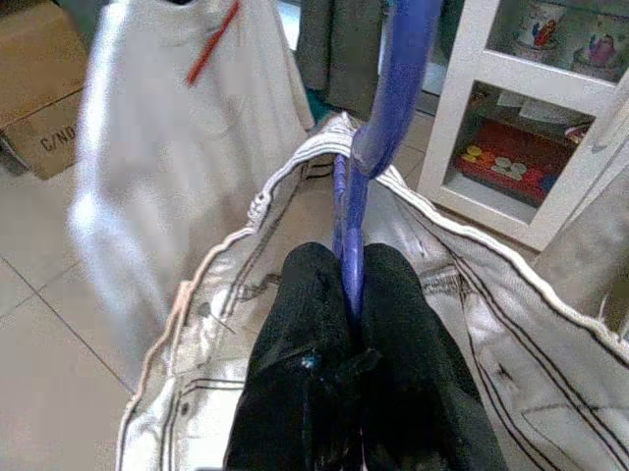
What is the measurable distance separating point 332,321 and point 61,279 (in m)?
1.169

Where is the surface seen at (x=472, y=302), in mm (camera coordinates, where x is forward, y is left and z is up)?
(135, -53, -24)

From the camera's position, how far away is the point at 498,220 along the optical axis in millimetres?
1042

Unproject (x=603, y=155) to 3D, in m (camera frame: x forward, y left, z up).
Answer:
(0.769, -0.560, 0.148)

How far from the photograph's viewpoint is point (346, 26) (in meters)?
1.154

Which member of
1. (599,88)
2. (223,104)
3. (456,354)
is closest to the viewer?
(456,354)

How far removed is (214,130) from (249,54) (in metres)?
0.084

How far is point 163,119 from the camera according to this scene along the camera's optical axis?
0.305 m

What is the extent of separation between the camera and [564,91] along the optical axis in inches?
29.29

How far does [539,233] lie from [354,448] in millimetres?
1071

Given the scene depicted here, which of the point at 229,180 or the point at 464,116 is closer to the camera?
the point at 229,180

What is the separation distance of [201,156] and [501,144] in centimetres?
92.6

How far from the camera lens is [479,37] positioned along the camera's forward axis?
76.6cm

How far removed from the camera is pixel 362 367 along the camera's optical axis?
0.205ft

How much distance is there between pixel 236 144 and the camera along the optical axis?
39.8cm

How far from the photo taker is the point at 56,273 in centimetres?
104.0

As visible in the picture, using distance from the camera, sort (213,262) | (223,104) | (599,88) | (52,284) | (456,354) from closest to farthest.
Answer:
(456,354)
(213,262)
(223,104)
(599,88)
(52,284)

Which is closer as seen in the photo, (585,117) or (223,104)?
(223,104)

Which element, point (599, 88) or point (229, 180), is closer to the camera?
point (229, 180)

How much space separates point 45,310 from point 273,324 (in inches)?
44.49

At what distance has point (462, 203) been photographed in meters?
1.078

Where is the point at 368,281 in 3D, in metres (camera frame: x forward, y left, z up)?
(0.079, -0.011, -0.010)

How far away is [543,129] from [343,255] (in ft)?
3.104
